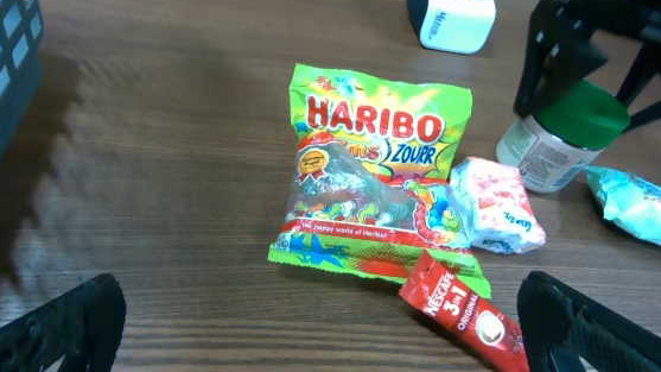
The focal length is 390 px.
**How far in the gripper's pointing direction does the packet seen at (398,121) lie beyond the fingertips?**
Approx. 205 millimetres.

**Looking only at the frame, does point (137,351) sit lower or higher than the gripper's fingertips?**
Point (137,351) is lower in the frame.

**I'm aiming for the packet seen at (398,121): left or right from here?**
Should be right.

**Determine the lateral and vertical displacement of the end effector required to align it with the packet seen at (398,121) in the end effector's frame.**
Move 56 millimetres right and 32 millimetres down.

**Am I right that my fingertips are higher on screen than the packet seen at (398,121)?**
No.

